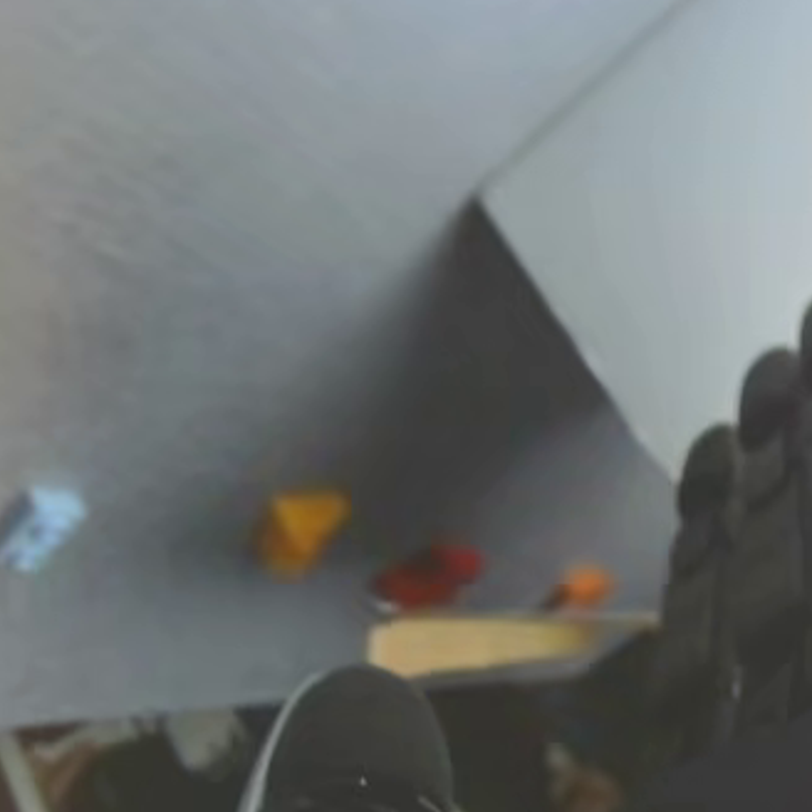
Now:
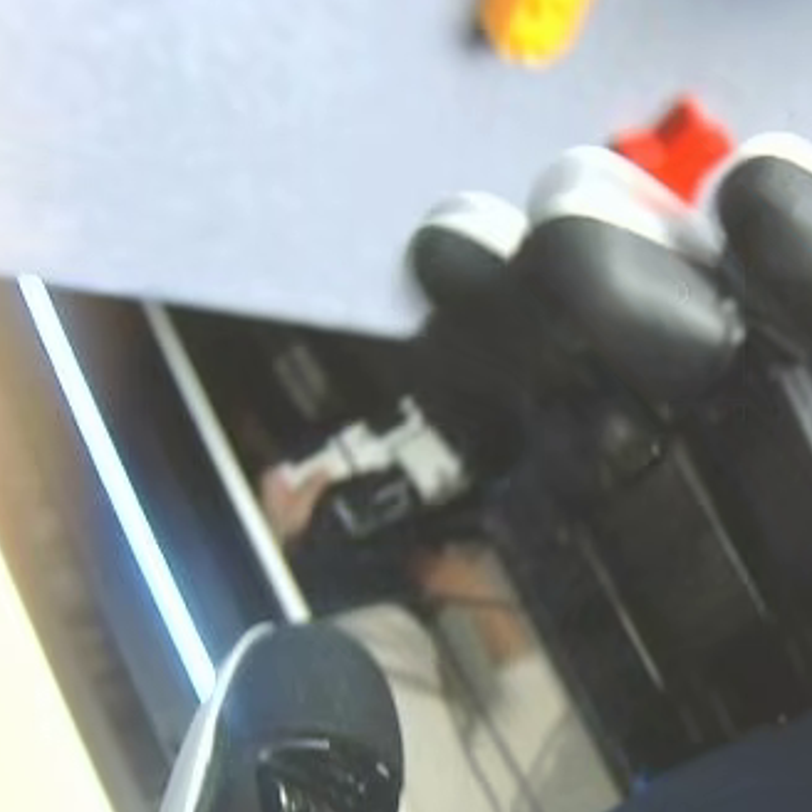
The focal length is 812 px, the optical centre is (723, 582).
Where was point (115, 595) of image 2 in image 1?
out of view
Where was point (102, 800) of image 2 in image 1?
out of view
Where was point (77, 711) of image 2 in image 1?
out of view
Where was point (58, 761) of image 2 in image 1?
out of view
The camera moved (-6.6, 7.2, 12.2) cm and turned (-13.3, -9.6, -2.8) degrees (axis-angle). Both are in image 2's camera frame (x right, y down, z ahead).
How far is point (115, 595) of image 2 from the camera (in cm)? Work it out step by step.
In image 1: out of view, so can't triangulate
Depth by eye ≈ 46.8 cm
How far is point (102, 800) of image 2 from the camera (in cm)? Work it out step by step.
In image 1: out of view, so can't triangulate
Depth by eye ≈ 42.0 cm
